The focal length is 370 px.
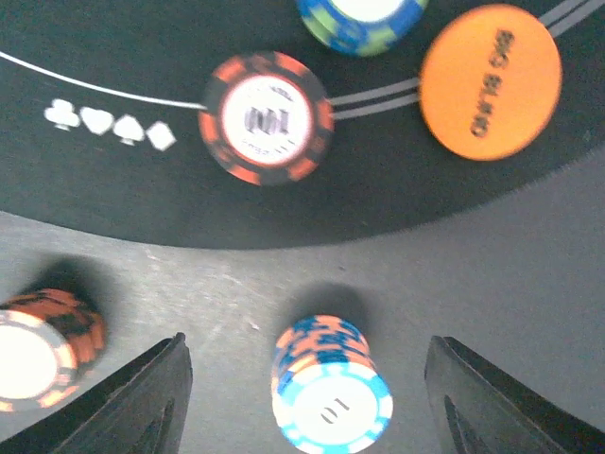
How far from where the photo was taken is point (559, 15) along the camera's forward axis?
0.125 meters

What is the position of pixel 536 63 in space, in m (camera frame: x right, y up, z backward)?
(0.081, 0.056, -0.124)

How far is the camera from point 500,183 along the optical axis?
5.50 inches

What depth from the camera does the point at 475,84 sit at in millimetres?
125

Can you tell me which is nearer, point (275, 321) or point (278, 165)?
point (278, 165)

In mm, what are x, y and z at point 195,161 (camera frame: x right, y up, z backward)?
(-36, 23, -130)

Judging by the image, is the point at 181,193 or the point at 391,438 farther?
the point at 391,438

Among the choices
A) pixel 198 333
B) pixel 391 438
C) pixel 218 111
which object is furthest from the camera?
pixel 391 438

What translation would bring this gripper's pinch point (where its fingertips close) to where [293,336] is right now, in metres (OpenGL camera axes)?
(-0.005, -0.009, -0.049)

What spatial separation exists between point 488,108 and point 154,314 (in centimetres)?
14.6

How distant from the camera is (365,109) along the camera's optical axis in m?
0.129

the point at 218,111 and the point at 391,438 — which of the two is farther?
the point at 391,438

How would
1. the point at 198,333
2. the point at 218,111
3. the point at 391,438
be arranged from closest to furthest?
the point at 218,111 < the point at 198,333 < the point at 391,438

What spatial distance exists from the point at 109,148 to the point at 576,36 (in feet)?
0.546

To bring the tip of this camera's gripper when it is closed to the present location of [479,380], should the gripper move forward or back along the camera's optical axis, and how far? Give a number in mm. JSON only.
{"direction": "back", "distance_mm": 28}

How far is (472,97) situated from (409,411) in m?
0.135

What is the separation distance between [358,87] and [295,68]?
27 mm

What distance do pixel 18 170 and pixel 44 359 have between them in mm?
65

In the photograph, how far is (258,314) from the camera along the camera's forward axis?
0.150 metres

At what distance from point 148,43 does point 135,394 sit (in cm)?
10.6

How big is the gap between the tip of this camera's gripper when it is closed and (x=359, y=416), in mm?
49

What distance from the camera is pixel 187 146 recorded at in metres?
0.128

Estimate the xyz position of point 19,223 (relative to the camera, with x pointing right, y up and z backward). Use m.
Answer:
(-0.102, 0.002, -0.134)

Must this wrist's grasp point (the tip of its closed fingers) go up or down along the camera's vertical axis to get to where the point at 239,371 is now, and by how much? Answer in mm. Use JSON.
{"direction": "down", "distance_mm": 27}

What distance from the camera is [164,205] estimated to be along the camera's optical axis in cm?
13.3

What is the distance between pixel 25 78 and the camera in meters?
0.119

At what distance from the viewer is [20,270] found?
0.454 feet
